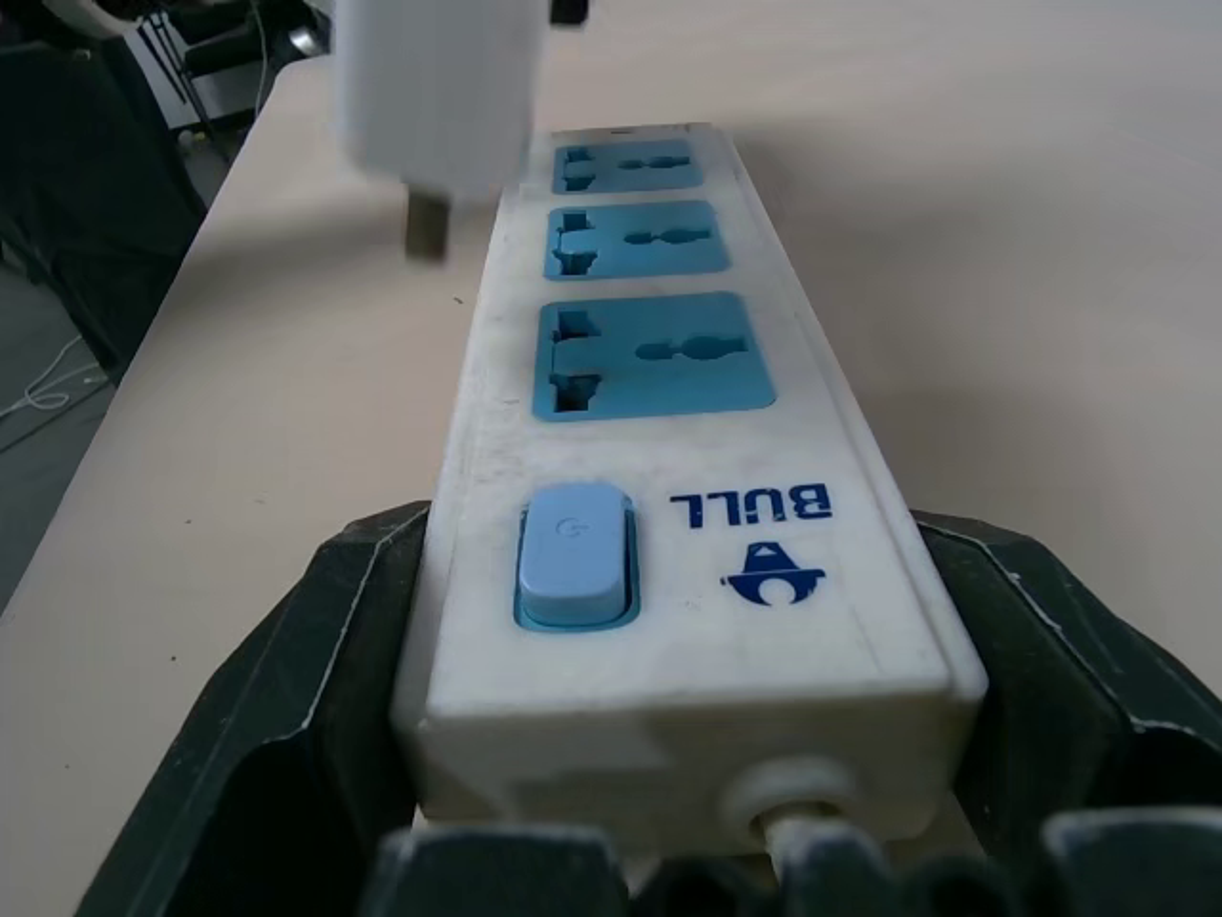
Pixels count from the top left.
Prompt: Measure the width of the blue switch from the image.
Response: 10 millimeters

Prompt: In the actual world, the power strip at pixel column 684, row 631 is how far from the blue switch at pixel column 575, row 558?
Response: 12 millimeters

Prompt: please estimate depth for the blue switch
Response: 71 millimeters

